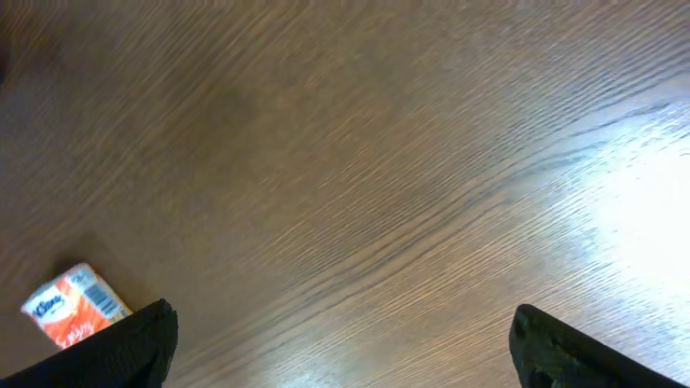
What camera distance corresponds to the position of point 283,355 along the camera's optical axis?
11.16 inches

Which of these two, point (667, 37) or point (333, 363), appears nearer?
point (667, 37)

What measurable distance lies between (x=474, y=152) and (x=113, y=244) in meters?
0.276

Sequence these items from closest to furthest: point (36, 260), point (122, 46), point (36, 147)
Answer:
point (122, 46) < point (36, 147) < point (36, 260)

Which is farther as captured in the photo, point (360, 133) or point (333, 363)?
point (333, 363)

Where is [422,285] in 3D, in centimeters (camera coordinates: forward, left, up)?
(24.8, -5.7, -6.5)

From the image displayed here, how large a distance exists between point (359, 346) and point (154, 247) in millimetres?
176

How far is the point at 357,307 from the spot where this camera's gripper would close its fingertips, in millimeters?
174

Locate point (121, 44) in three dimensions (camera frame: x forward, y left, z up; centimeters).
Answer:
(22.5, 14.3, 9.6)

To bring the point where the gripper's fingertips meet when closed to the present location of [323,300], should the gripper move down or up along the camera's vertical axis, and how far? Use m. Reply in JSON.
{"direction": "down", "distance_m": 0.046}

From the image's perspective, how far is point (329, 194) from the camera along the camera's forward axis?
0.237 m

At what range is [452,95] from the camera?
209 mm

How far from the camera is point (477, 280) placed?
24.2 cm

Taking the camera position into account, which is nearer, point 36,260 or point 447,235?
point 447,235

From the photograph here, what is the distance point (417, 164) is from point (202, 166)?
0.482 ft

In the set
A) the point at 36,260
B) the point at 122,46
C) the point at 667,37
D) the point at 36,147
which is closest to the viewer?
the point at 667,37

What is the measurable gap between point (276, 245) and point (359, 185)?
76mm

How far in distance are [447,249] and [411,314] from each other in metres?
0.058

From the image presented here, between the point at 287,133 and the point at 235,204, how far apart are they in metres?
0.065

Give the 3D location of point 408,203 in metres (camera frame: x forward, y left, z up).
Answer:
(0.232, -0.044, -0.007)

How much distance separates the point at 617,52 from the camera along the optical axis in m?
0.191

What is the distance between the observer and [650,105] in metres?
0.197

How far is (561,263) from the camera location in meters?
0.231

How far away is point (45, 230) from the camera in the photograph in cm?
27.7

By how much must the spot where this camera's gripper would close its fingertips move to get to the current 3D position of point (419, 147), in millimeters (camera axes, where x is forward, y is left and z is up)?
(125, -49, 64)

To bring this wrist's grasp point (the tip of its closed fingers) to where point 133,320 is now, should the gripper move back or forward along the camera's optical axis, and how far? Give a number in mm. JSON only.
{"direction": "back", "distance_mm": 17}

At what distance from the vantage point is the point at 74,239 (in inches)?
10.89
